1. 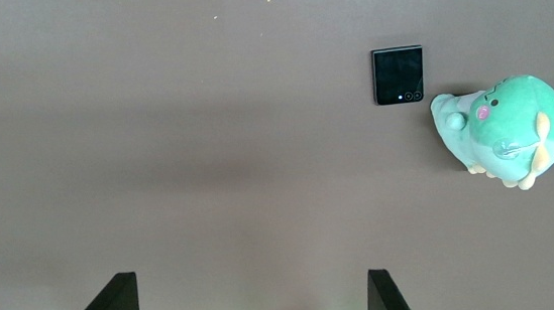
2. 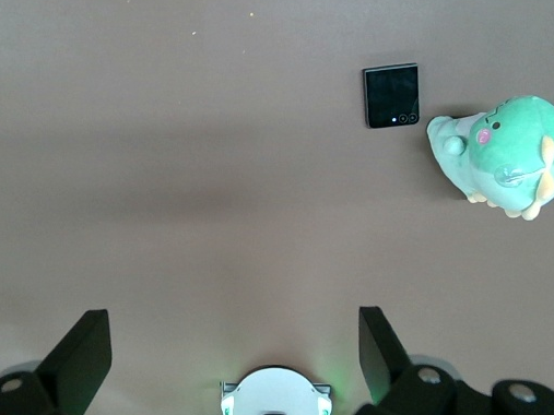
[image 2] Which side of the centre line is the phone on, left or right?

Right

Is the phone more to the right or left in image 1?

Right

